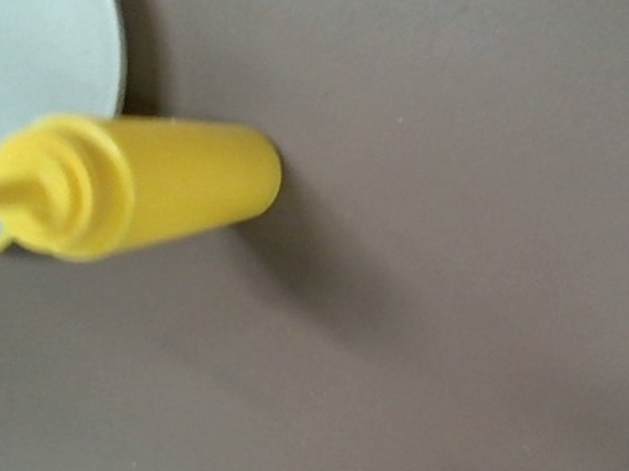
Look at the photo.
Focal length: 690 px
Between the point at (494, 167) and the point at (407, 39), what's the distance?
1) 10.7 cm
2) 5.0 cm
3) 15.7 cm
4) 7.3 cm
4
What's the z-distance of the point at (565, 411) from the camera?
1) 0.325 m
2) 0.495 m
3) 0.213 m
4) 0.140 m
1
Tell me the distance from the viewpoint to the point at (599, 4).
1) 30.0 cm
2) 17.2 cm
1
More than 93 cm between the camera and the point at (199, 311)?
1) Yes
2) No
2
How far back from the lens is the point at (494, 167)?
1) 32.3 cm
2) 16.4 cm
1
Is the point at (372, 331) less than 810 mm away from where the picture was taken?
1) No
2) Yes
2
